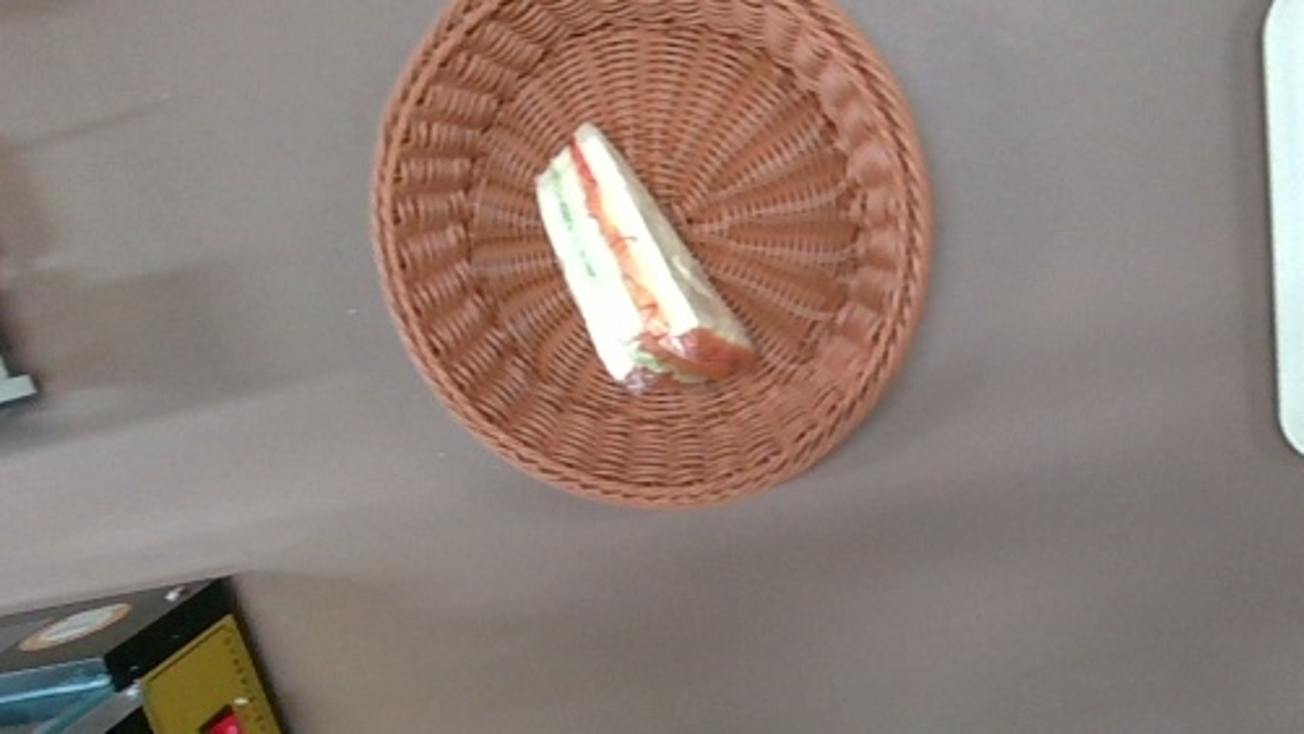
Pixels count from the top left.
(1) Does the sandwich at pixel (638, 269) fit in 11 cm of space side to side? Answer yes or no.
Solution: yes
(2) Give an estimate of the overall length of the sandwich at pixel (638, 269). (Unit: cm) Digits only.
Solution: 14.0
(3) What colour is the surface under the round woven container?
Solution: The surface is a brownish grey.
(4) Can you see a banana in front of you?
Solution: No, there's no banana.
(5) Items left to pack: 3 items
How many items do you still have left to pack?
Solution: I have 3 items left to pack.
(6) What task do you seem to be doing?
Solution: Possibly moving a sandwich into or out of a basket.
